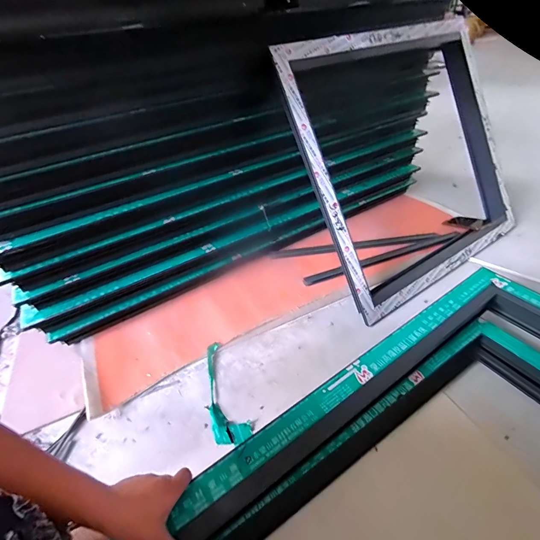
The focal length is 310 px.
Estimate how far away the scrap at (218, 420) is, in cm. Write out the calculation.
Endpoints: (207, 347), (245, 440)
True size ≈ 22.7 cm
Size in the image = √((245 − 207)² + (440 − 347)²) = 100 px
Distance from the camera = focal length × true size / size in the image = 310 × 22.7 / 100 = 70.4 cm
